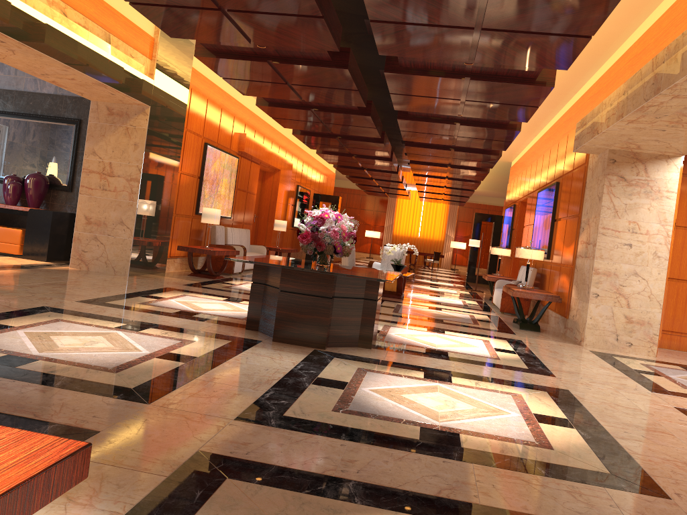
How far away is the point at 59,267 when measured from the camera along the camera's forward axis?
9.43m

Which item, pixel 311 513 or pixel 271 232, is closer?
pixel 311 513

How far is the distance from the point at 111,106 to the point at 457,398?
301 inches

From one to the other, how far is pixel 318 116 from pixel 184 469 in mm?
9486

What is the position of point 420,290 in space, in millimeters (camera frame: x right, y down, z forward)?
(1877, 1380, 14399)

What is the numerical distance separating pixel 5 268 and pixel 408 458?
7531 mm

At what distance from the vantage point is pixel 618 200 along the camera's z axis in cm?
812

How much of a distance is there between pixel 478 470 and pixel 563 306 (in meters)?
7.01

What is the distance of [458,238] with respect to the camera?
32.6 metres

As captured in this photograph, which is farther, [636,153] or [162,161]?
[162,161]

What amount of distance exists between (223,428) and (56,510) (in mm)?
1113

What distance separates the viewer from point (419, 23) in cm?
597

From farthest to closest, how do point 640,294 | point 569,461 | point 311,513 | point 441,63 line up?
point 640,294 > point 441,63 > point 569,461 > point 311,513

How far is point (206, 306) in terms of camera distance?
292 inches

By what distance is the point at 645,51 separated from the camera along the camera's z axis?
7.03 metres

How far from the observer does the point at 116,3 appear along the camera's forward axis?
837 cm

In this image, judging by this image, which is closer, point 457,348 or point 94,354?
point 94,354

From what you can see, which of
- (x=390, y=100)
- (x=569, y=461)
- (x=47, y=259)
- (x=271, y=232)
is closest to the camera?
(x=569, y=461)

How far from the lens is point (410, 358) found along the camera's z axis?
226 inches

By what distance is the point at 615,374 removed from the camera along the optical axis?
6310 mm

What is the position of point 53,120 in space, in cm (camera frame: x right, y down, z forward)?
(-531, -207, 1087)

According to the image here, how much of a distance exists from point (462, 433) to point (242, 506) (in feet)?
5.59

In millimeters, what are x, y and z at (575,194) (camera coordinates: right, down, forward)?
(3742, -629, 9597)
